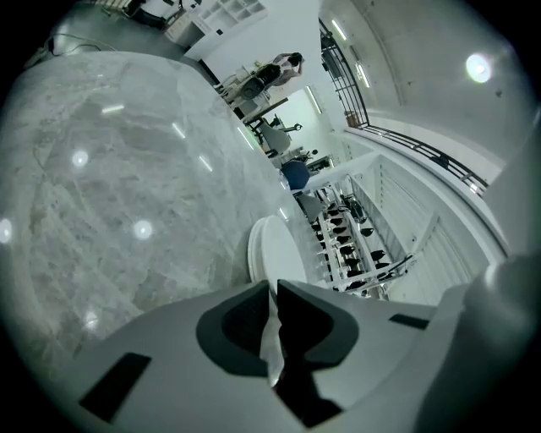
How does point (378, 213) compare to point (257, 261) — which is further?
point (378, 213)

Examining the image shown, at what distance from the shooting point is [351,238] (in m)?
1.972

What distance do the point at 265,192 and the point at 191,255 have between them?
0.684 feet

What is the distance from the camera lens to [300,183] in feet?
5.948

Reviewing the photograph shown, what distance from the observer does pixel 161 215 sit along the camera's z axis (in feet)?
0.246

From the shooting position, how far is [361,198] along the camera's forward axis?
203.7cm

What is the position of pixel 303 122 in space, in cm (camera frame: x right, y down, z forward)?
(124.5, -366.1, 410.7)

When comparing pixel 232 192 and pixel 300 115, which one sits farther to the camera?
pixel 300 115

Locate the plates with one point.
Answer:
(272,246)

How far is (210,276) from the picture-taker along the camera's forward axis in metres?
0.093

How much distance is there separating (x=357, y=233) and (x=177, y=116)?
5.808 feet

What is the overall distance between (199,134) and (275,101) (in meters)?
3.207

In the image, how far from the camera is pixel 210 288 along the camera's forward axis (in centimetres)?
9.0

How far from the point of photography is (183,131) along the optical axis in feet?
0.375

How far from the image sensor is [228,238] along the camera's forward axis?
0.426ft

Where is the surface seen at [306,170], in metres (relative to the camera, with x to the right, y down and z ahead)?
(0.524, -0.695, 1.750)

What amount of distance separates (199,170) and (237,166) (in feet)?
0.282
